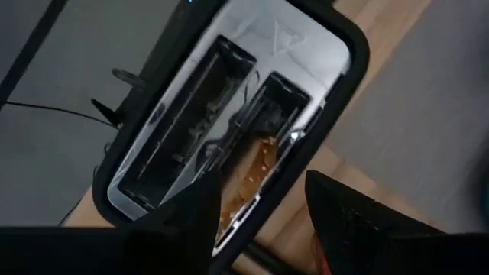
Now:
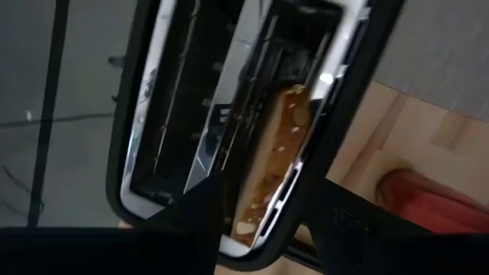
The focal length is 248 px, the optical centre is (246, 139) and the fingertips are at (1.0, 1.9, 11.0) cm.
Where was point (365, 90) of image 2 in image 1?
[314, 154]
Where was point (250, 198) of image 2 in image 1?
[221, 211]
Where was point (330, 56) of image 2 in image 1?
[296, 123]
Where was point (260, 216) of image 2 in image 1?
[223, 228]
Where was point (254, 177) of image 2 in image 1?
[224, 198]
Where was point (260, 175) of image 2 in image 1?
[232, 195]
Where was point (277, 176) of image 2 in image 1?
[243, 199]
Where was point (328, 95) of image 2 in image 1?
[290, 150]
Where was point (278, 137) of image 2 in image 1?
[250, 170]
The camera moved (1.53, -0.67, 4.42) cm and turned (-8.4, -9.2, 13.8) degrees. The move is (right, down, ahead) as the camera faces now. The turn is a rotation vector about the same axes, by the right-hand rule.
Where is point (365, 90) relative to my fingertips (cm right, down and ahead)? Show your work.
Match in image 1: (314, 154)
Lens distortion: small
With the camera's turn undone = (314, 154) rotated by (8.4, 9.2, -13.8) degrees = (357, 95)
Parallax in x = 357 - 365 = -8 px, too small to triangulate
Depth ~ 13.2 cm
Right of the camera = (x - centre x) * depth / focal length = (365 - 246) * 13.2 / 248 = 6.3 cm
Down from the camera = (y - centre y) * depth / focal length = (90 - 139) * 13.2 / 248 = -2.6 cm
From the fingertips = (right, down, depth) - fingertips = (6.3, -2.6, 13.2) - (1.0, 1.9, 11.0) = (5.3, -4.5, 2.2) cm
Would the fingertips close on that exact spot? no
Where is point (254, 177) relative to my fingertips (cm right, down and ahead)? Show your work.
Match in image 1: (224, 198)
Lens distortion: small
With the camera's turn undone = (224, 198) rotated by (8.4, 9.2, -13.8) degrees = (274, 160)
Parallax in x = 274 - 254 = 20 px
Pixels from centre = 274 - 246 = 28 px
Depth = (focal length * move right - pixels from centre * move ahead) / parallax = (248 * 1.53 - 28 * 4.42) / 20 = (379.44 - 123.76) / 20 = 255.68 / 20 = 12.8 cm
Right of the camera = (x - centre x) * depth / focal length = (254 - 246) * 12.8 / 248 = 0.4 cm
Down from the camera = (y - centre y) * depth / focal length = (177 - 139) * 12.8 / 248 = 2.0 cm
From the fingertips = (right, down, depth) - fingertips = (0.4, 2.0, 12.8) - (1.0, 1.9, 11.0) = (-0.6, 0.1, 1.8) cm
Would the fingertips close on that exact spot? no
